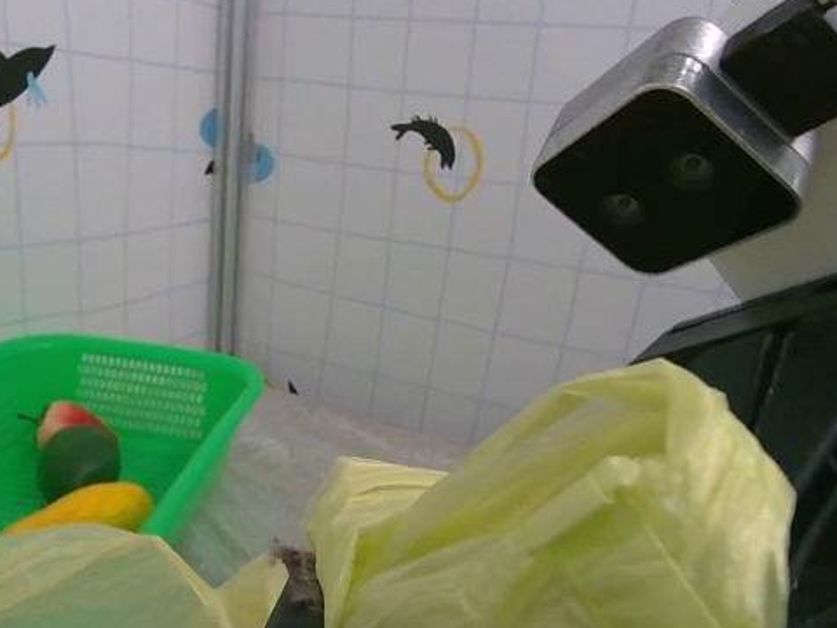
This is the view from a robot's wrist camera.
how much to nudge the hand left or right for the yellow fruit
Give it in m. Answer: Left 0.157 m.
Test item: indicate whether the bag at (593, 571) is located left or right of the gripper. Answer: Right.
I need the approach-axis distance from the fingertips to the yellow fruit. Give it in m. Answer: 0.326 m.
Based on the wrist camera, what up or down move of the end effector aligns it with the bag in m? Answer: Up 0.017 m.
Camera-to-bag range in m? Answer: 0.076 m.
